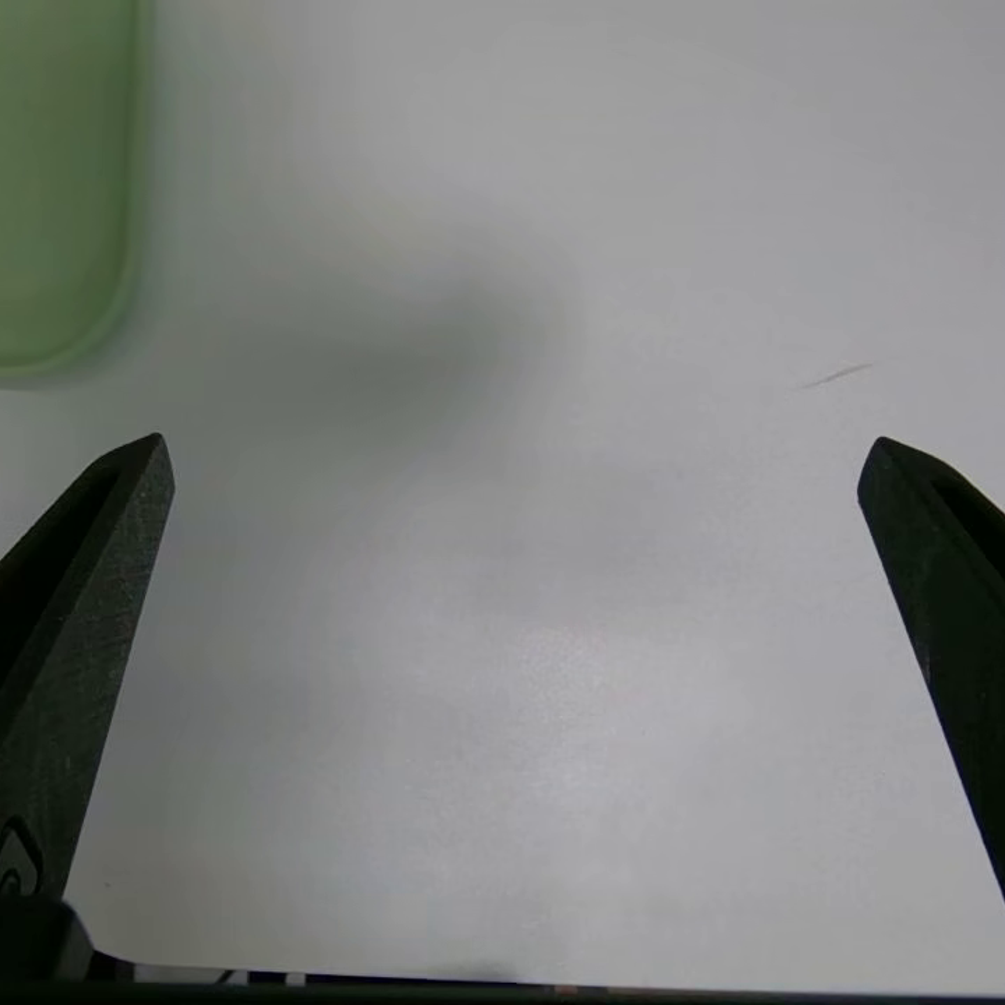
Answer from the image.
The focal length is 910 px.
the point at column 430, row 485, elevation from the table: 0 millimetres
